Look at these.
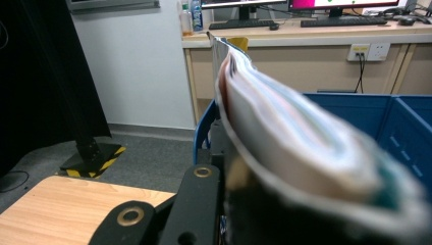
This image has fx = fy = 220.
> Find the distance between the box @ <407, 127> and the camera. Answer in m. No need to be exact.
About 0.2 m.
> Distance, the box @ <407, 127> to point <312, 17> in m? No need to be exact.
About 1.6 m.
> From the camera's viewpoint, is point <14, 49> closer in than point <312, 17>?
Yes.
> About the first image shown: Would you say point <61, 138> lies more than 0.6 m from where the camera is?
Yes.
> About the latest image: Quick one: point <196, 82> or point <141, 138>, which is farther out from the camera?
Point <141, 138>.
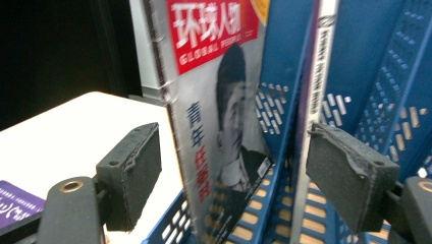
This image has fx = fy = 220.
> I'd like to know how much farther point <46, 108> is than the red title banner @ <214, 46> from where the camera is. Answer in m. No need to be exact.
About 1.3 m.
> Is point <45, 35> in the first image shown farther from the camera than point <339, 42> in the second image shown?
Yes.
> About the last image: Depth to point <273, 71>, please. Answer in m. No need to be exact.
About 0.3 m.
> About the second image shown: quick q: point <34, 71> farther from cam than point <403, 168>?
Yes.
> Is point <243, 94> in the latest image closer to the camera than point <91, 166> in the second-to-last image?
Yes.
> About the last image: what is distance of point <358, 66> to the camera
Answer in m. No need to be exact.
About 0.3 m.
